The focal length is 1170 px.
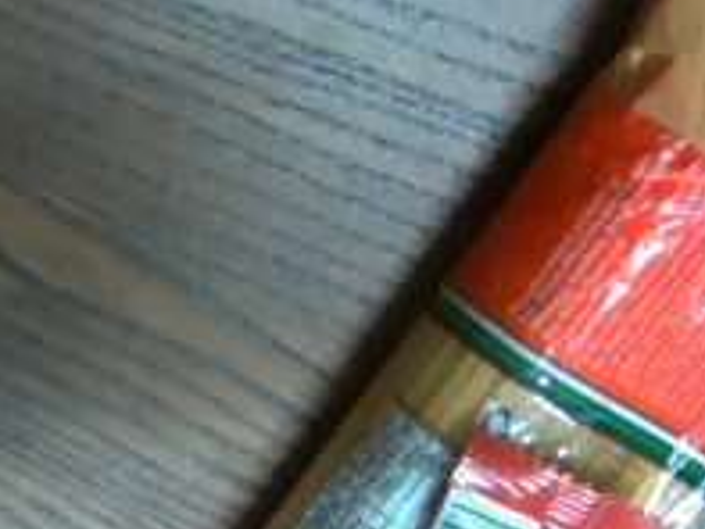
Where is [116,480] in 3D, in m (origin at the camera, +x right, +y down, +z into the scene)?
(-0.046, 0.042, 0.223)

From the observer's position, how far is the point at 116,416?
0.22 metres

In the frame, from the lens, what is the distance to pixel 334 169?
218 millimetres

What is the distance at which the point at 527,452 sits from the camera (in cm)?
20.0

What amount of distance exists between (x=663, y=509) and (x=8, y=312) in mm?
118

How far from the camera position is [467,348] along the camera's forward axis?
20.4 cm

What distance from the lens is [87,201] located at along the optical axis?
0.682 feet

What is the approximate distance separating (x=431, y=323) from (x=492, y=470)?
0.03m

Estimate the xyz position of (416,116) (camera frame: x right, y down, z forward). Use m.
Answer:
(0.010, -0.026, 0.219)

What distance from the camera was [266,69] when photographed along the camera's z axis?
0.21 meters

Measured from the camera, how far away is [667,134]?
0.20m

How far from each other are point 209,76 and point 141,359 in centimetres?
5.4

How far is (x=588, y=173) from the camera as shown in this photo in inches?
7.91

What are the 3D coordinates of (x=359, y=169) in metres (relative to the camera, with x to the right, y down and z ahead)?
(0.000, -0.017, 0.219)

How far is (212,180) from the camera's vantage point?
213mm

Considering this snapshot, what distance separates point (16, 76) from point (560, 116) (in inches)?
3.82

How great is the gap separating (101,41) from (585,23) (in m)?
0.08

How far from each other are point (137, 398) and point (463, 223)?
0.224 feet
